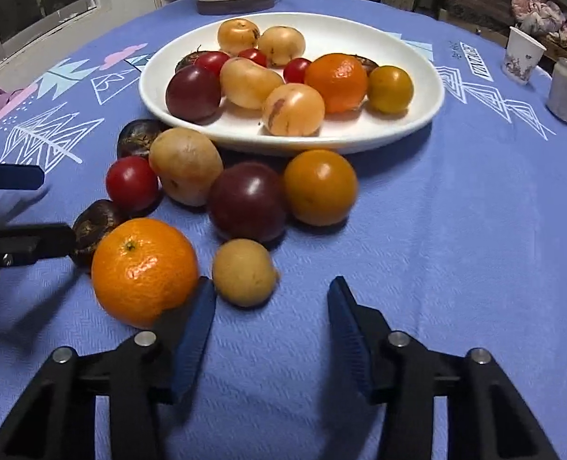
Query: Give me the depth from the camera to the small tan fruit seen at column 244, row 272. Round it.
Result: 11 cm.
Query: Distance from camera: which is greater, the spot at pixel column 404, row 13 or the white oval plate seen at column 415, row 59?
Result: The spot at pixel column 404, row 13.
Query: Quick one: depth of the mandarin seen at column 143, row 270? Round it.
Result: 9 cm.
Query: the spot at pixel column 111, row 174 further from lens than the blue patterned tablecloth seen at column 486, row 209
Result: No.
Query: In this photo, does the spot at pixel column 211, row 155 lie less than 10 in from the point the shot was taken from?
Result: Yes.
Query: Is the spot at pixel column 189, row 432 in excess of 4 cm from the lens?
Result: Yes.
